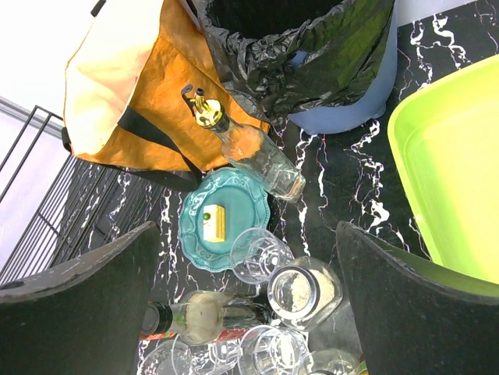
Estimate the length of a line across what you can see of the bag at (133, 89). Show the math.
Real span ≈ 31.7 cm
Endpoints: (90, 28), (199, 181)
Apparent span = √((199 - 90)² + (181 - 28)²) = 188 px
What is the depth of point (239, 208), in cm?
59.3
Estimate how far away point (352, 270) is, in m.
0.126
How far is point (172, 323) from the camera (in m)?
0.322
